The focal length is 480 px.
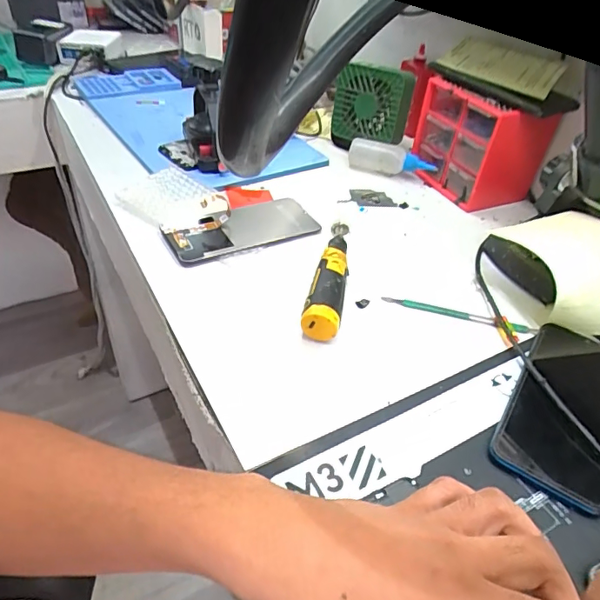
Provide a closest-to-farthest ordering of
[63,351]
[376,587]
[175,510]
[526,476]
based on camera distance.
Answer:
[376,587] < [175,510] < [526,476] < [63,351]

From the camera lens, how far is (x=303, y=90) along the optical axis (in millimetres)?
273

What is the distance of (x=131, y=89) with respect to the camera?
28.58 inches

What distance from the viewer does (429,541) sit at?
0.751 feet

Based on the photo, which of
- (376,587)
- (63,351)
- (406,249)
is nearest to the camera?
(376,587)

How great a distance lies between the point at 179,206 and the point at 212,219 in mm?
44

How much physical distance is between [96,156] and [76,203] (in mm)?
250

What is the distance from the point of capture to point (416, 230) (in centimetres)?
54.8

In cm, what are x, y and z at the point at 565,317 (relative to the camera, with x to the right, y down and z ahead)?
(22.1, 1.5, 40.3)

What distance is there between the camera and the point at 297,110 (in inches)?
10.65

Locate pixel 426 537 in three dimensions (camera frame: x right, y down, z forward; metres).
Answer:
(0.061, 0.114, 0.232)

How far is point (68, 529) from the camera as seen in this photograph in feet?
0.810

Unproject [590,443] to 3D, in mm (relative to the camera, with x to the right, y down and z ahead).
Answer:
(198, 97, 329)

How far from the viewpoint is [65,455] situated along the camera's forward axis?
26.6 centimetres

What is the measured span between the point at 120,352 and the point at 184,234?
2.298 ft

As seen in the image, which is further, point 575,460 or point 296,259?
point 296,259

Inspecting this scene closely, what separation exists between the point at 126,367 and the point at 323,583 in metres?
1.010

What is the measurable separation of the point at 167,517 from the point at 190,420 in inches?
9.34

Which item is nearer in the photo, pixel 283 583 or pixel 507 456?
pixel 283 583

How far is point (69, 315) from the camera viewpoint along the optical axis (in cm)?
144.9

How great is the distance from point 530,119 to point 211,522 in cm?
50.5

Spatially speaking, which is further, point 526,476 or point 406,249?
point 406,249

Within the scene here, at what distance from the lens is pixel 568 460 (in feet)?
1.055
